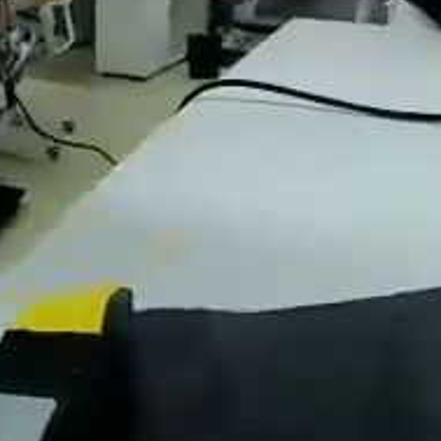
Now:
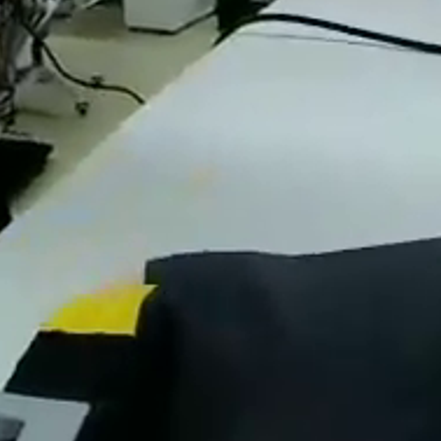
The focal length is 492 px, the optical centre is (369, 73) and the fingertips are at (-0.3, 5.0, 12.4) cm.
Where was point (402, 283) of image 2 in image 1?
[343, 336]
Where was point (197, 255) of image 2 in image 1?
[160, 311]
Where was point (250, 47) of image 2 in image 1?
[216, 112]
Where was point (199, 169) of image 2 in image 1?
[164, 233]
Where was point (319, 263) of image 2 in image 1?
[272, 318]
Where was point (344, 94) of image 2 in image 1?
[299, 162]
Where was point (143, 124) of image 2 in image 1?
[116, 186]
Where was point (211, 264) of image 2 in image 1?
[173, 318]
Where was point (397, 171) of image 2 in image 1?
[345, 237]
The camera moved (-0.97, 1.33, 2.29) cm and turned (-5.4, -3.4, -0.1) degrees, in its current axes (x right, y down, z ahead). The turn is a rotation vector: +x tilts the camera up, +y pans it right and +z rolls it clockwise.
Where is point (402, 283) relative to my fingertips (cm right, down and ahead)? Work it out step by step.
In image 1: (343, 336)
Lens distortion: too large to triangulate
Depth by eye ≈ 13.9 cm
Right of the camera ≈ 1.0 cm
Down from the camera ≈ 6.3 cm
Offset = (right, down, depth) - fingertips = (1.0, 6.3, 13.9) - (-0.3, 5.0, 12.4) = (1.3, 1.3, 1.5) cm
Is that point where the fingertips would close? maybe
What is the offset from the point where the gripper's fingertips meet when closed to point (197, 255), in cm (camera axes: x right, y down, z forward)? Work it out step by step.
In image 1: (160, 311)
Lens distortion: too large to triangulate
Depth by eye ≈ 13.9 cm
Right of the camera ≈ -5.4 cm
Down from the camera ≈ 5.7 cm
Offset = (right, down, depth) - fingertips = (-5.4, 5.7, 13.9) - (-0.3, 5.0, 12.4) = (-5.1, 0.7, 1.5) cm
Is that point where the fingertips would close? no
